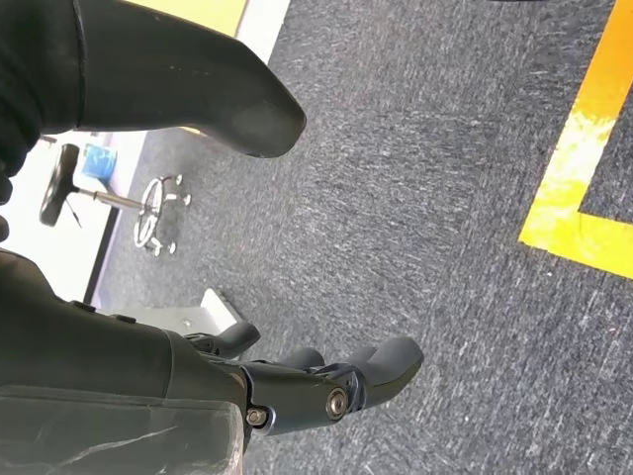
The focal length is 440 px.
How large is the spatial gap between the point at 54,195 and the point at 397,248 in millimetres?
1158

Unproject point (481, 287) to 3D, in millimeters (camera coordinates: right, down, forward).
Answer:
(266, 81, 725)

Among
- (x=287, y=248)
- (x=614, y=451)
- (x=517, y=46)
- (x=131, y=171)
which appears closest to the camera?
(x=614, y=451)

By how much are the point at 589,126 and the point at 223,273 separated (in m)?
0.957

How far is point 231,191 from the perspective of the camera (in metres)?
1.364

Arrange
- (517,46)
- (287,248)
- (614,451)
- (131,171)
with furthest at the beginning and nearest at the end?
(131,171) → (287,248) → (517,46) → (614,451)

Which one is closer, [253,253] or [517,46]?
[517,46]

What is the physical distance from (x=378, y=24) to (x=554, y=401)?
34.93 inches

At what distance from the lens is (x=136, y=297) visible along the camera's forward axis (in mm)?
1673

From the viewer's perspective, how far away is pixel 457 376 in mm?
715

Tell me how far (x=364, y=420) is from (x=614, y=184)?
0.559 m

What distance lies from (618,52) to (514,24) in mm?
198

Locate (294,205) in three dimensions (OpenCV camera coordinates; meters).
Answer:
(-0.058, -0.082, 1.126)

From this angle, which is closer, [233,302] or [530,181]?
[530,181]

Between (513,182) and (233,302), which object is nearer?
(513,182)

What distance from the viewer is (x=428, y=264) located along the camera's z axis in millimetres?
805

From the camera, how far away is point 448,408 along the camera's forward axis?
2.336ft

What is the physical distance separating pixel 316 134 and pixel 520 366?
72.4cm

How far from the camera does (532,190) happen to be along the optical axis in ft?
2.313

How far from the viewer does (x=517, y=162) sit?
0.733 m

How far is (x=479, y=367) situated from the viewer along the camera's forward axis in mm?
695

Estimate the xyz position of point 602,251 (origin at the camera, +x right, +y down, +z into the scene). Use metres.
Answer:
(0.393, 0.020, 0.617)

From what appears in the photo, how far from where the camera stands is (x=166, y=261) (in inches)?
61.50
